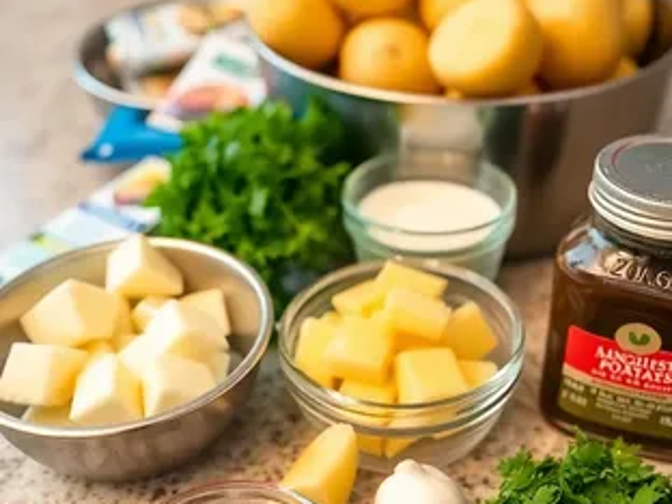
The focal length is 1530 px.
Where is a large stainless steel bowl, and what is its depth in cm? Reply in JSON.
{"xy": [511, 123], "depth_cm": 74.3}
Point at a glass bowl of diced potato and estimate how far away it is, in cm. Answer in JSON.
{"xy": [403, 358], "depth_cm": 66.0}
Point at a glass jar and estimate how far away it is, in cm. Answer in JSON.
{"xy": [649, 296], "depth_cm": 62.7}
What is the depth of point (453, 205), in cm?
76.5
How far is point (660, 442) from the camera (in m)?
0.670
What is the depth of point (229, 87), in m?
0.890
